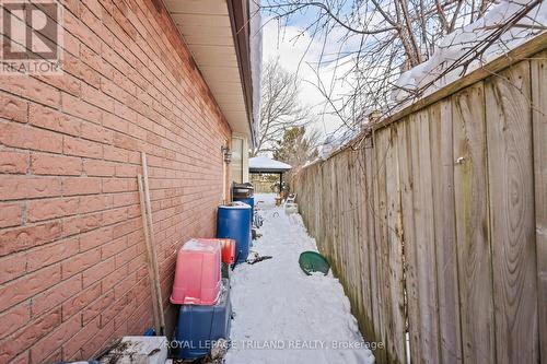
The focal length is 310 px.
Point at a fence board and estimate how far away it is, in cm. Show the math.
Position in the image: (513, 215)
Endpoints: (509, 71), (515, 362)
Apparent size = sqrt((515 - 509)**2 + (362 - 71)**2) = 291 px
Real size ~ 104.9 cm
Depth = focal length * real size / apparent size = 310 * 104.9 / 291 = 111.7 cm
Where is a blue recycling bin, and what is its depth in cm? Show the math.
Position in the image: (202, 326)
Endpoints: (176, 356), (229, 281)
Apparent size = sqrt((229 - 176)**2 + (356 - 281)**2) = 92 px
Real size ~ 63.8 cm
Depth = focal length * real size / apparent size = 310 * 63.8 / 92 = 215.0 cm
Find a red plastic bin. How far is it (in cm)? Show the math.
Position in the image: (197, 273)
Endpoints: (190, 304), (205, 239)
Apparent size = sqrt((205 - 190)**2 + (304 - 239)**2) = 67 px
Real size ~ 47.7 cm
Depth = focal length * real size / apparent size = 310 * 47.7 / 67 = 220.7 cm
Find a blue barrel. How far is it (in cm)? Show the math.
Position in the image: (235, 226)
Endpoints: (230, 203), (243, 261)
Apparent size = sqrt((243 - 230)**2 + (261 - 203)**2) = 59 px
Real size ~ 78.4 cm
Depth = focal length * real size / apparent size = 310 * 78.4 / 59 = 411.9 cm
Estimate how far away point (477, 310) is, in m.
1.270
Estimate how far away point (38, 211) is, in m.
1.204
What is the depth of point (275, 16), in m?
2.146
